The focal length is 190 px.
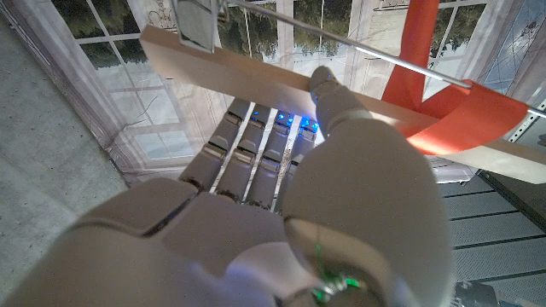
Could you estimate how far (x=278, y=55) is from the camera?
1.731 ft

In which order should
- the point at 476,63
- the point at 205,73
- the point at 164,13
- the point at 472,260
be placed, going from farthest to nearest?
the point at 472,260 → the point at 476,63 → the point at 164,13 → the point at 205,73

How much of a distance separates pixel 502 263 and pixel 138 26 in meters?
2.213

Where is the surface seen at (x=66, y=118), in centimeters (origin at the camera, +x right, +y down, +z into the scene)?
(-66.2, -12.3, 60.1)

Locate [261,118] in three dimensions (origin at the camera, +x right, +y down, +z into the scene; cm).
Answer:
(-1.1, -2.8, 13.9)

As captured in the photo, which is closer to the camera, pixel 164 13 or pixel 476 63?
pixel 164 13

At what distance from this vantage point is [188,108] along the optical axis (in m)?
0.608

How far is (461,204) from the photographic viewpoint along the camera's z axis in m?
1.599

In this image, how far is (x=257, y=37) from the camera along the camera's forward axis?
501 mm

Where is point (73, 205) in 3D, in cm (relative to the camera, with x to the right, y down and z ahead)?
(-64.1, 13.2, 60.1)

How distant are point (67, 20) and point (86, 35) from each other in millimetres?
37

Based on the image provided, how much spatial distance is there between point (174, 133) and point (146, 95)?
13.3cm

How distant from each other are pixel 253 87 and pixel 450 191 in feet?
7.376

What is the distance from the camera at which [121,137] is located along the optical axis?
657 millimetres

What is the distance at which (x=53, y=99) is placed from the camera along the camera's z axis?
569 mm

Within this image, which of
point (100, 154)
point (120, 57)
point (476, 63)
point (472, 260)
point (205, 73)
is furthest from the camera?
point (472, 260)

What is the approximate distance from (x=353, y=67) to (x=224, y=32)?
37.2 centimetres

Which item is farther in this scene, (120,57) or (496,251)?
(496,251)

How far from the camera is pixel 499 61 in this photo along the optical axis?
22.80 inches

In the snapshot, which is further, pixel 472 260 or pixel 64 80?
pixel 472 260

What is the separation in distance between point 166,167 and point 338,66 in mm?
703

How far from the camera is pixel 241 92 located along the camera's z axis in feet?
0.443

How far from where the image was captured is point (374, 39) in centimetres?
52.0
